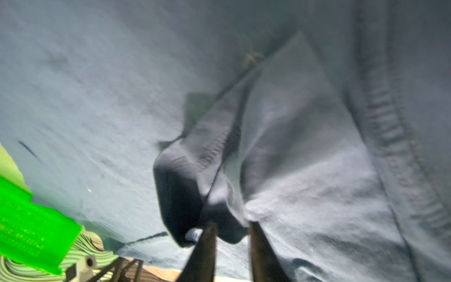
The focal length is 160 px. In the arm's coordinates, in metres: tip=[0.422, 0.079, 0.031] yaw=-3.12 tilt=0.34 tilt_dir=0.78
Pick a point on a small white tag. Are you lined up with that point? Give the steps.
Small white tag: pixel (193, 236)
Going straight down, the gripper lands at: (239, 188)
Gap right in the picture ≈ -0.037 m
Gap up in the picture ≈ -0.055 m
Picture right, in the arm's axes = (cos(yaw), sin(yaw)) = (cos(-3.12), sin(-3.12)) = (-1.000, -0.022)
Picture up, in the arm's axes = (-sin(yaw), cos(yaw)) = (0.022, -1.000)
Move = gap right × picture right + gap up × picture up = -0.037 × (-1.000, -0.022) + (-0.055) × (0.022, -1.000) = (0.036, 0.056) m
Goal = tip + move = (0.422, 0.079) + (0.036, 0.056) = (0.458, 0.135) m
Length of the move = √(0.036² + 0.056²) = 0.067 m
Lined up (within 0.02 m)? 0.067 ≥ 0.02, so no
